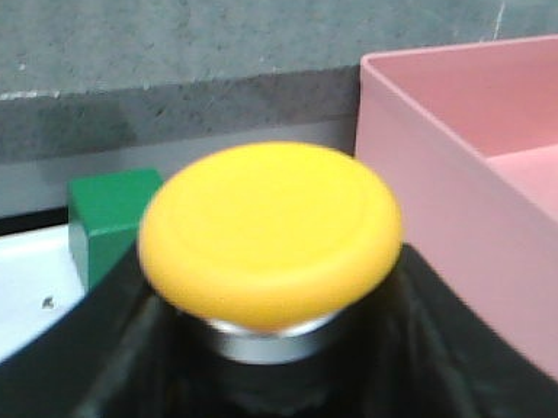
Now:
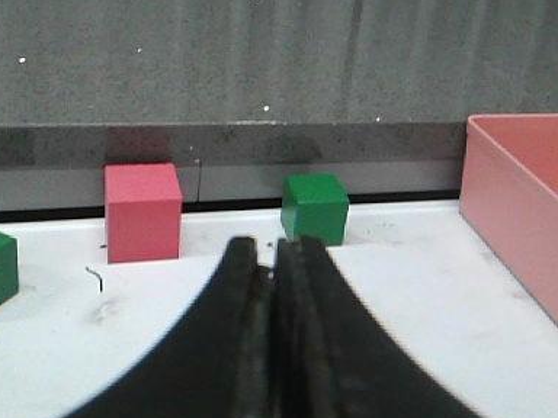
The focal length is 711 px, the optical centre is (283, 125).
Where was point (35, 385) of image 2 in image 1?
out of view
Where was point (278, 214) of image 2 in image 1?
[65, 239]
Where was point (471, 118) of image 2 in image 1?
[365, 59]
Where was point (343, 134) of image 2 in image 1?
[164, 100]
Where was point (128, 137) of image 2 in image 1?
out of view
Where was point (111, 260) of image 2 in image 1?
out of view
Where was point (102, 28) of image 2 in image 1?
out of view
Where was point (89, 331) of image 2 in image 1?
out of view
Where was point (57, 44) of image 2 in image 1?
out of view
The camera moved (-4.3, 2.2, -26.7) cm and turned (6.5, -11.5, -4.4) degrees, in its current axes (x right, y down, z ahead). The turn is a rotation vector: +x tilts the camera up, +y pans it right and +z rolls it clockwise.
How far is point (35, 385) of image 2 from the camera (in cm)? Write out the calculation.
In image 1: out of view, so can't triangulate
Estimated depth ≈ 46.8 cm
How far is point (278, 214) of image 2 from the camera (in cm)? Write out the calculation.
In image 1: (65, 239)
Lens distortion: small
With the camera's turn undone = (65, 239) rotated by (-6.5, 11.5, 4.4) degrees = (200, 306)
Parallax in y = 306 − 214 = 92 px
Pixels from centre = 306 − 125 = 181 px
Depth = (focal length × move down − pixels from centre × move ahead) ÷ parallax = (711 × 2.2 − 181 × (-26.7)) ÷ 92 = (1564.2 − (-4832.7)) ÷ 92 = 6396.9 ÷ 92 = 69.5 cm
